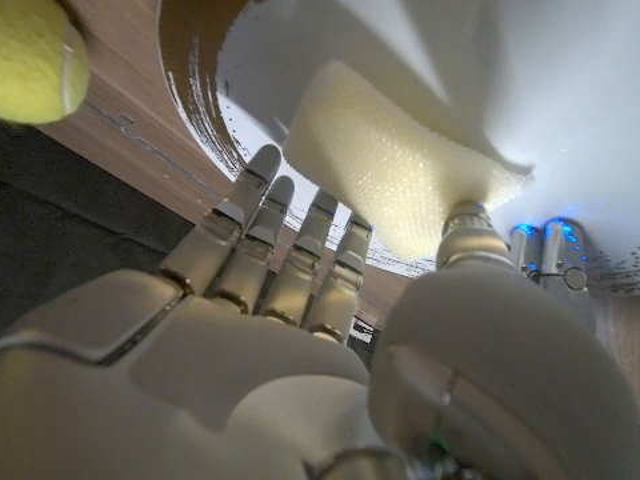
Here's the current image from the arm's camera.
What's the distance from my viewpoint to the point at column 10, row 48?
~12.3 centimeters
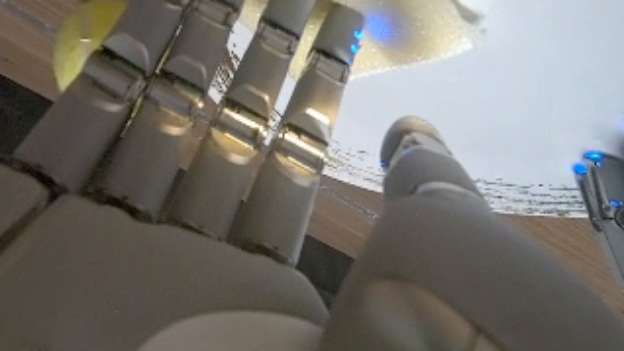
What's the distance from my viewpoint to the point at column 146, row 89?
~10.0 centimeters
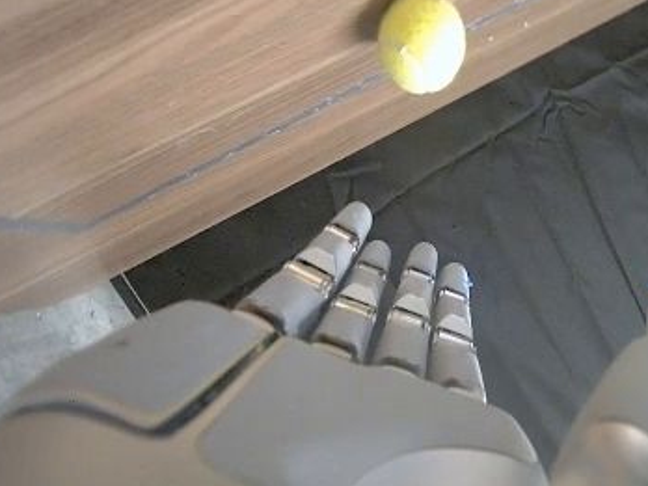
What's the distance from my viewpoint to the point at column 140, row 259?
~69.0 centimeters
